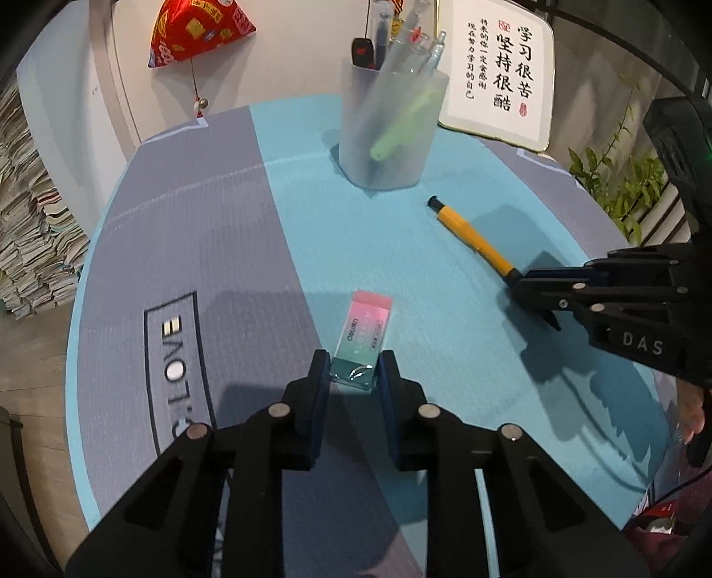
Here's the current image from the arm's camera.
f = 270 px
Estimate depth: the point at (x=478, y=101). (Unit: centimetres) 26.2
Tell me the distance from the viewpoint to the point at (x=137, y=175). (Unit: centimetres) 20.4
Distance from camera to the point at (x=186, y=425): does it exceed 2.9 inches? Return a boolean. True
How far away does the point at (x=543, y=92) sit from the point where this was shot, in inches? 9.5
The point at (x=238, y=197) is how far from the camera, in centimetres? 18.7
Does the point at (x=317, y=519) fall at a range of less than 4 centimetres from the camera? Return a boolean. False
